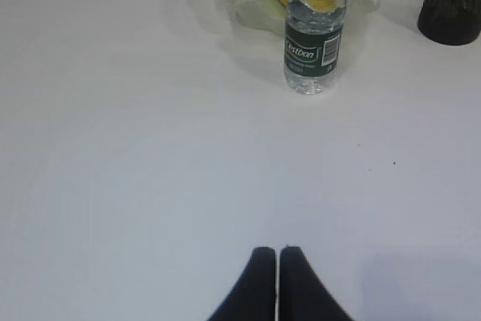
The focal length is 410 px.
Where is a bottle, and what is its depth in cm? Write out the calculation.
Position in the image: (313, 44)
Opposite edges: (284, 34), (340, 38)
Span in pixels = sqrt((340 - 284)^2 + (38 - 34)^2) = 56 px
Physical span: about 5.7 cm
Distance from the camera = focal length * physical span / span in pixels = 410 * 5.7 / 56 = 41.7 cm
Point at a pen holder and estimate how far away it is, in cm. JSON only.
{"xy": [457, 11], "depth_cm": 49.5}
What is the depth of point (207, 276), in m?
0.35
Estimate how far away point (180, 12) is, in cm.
57.7
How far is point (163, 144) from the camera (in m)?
0.43
